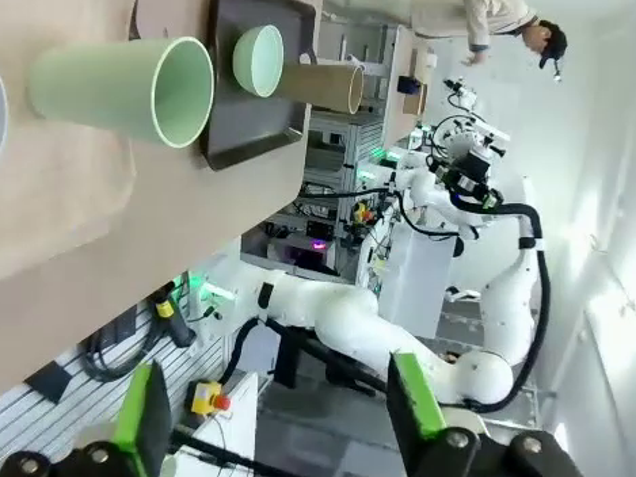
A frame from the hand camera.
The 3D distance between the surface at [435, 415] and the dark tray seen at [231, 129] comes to 73.4 cm.
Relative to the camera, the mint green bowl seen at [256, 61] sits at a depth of 70.9 cm.
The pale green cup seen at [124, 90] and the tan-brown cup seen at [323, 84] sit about 53.9 cm from each other.
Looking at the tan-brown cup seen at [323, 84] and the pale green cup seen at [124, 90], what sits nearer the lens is the pale green cup.
